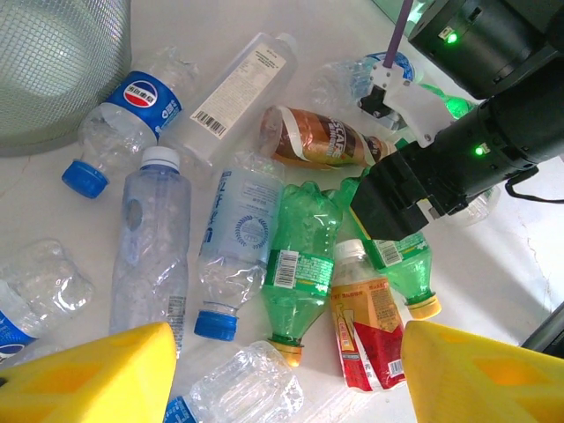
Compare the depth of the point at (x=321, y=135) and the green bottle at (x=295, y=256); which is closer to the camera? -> The green bottle at (x=295, y=256) is nearer the lens.
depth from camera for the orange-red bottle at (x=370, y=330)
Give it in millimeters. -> 294 millimeters from the camera.
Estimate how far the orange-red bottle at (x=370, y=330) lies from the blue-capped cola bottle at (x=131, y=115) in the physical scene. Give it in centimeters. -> They're about 26.9 centimeters apart.
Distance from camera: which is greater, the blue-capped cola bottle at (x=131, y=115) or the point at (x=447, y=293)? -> The point at (x=447, y=293) is deeper.
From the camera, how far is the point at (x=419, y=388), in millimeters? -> The point at (x=419, y=388) sits about 84 millimeters away.
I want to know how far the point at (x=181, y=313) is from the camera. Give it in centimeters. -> About 26.4 centimeters.
